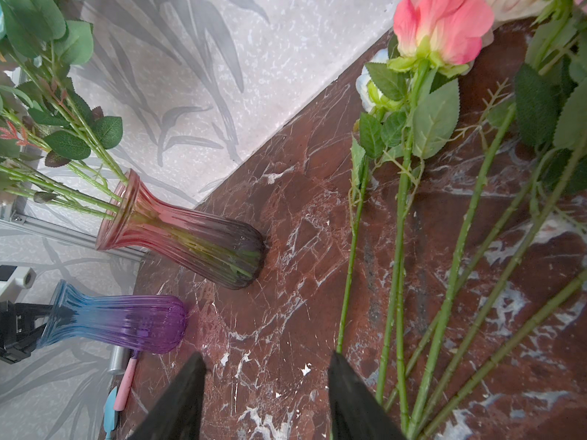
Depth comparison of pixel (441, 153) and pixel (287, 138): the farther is pixel (287, 138).
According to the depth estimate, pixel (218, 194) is 59 cm from the camera.
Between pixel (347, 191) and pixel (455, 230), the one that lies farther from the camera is pixel (347, 191).
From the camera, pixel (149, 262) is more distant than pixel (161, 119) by 28 cm.
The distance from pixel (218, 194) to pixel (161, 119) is 19 cm.
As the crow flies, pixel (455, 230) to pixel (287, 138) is 32 cm.
